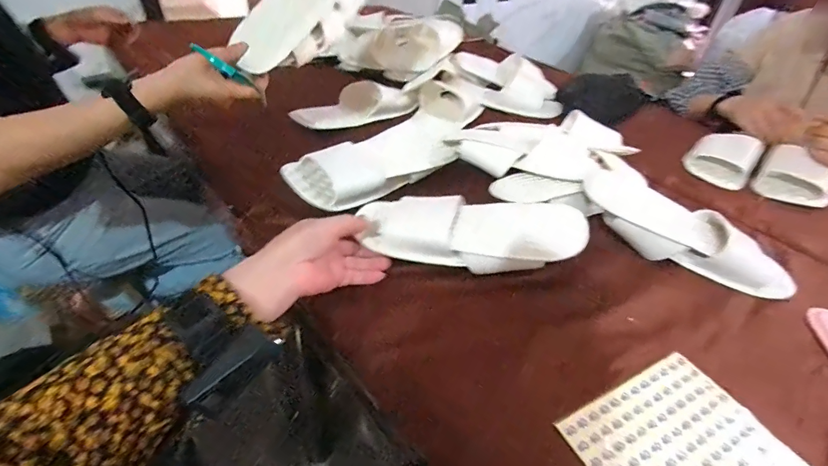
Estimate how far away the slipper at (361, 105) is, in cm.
77.6
